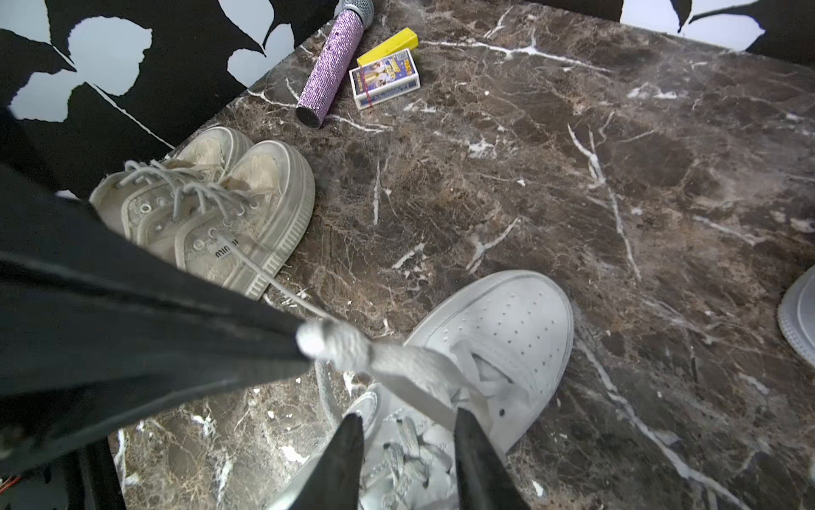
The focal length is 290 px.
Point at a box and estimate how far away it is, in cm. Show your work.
Position in the image: (386, 78)
Endpoints: (352, 91), (415, 67)
Span in pixels = √((415 − 352)² + (91 − 67)²) = 67 px
Actual span ≈ 8.8 cm
Depth = focal length × actual span ÷ span in pixels = 290 × 8.8 ÷ 67 = 38.1 cm
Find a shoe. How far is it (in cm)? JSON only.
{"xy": [502, 328], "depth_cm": 18.0}
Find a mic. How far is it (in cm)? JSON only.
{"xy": [355, 18], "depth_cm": 42.1}
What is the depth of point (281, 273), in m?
0.309
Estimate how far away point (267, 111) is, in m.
0.439
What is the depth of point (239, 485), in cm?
23.2
